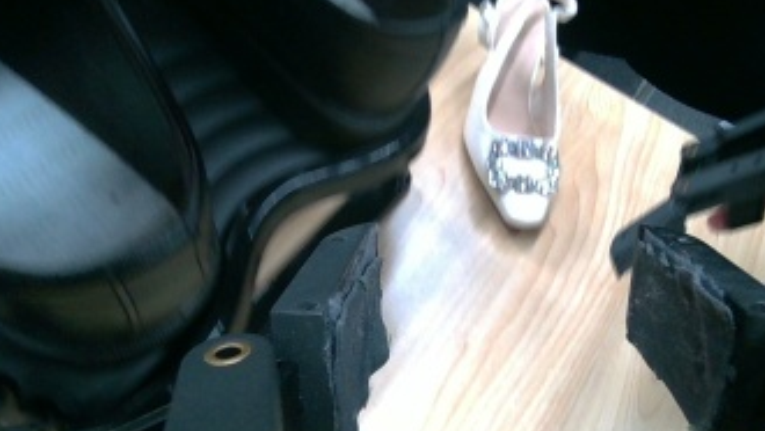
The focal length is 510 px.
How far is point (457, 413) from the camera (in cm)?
31.9
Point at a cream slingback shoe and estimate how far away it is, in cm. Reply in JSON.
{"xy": [513, 117], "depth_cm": 44.1}
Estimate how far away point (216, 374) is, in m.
0.07
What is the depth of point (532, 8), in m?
0.43
